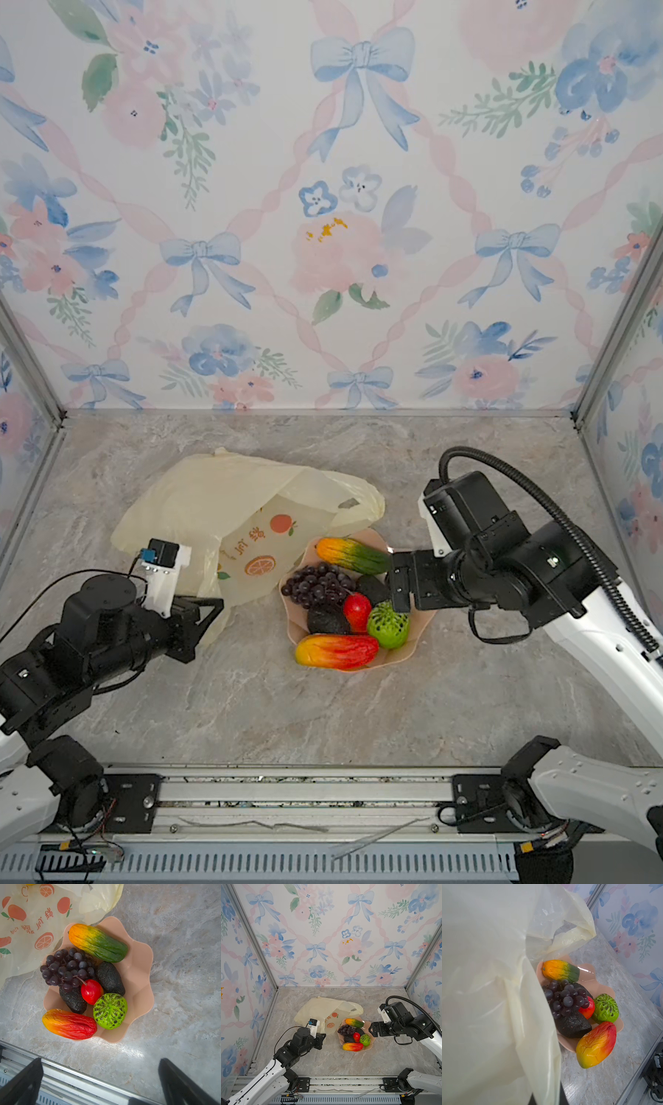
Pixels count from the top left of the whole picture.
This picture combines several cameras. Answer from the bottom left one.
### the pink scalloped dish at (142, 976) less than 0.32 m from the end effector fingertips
Yes

